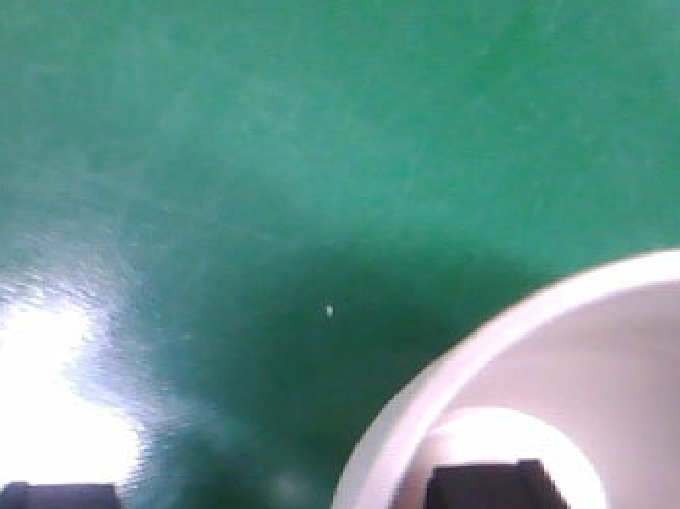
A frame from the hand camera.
Prompt: What distance separates the spot at (128, 386) from the camera in inches?
Response: 8.0 inches

Prompt: Where along the depth axis is the spot at (179, 438), counting from the camera in inches?
Response: 8.0 inches

Prompt: What's the z-distance of the spot at (122, 9) from the camera in inches?
Response: 8.5 inches

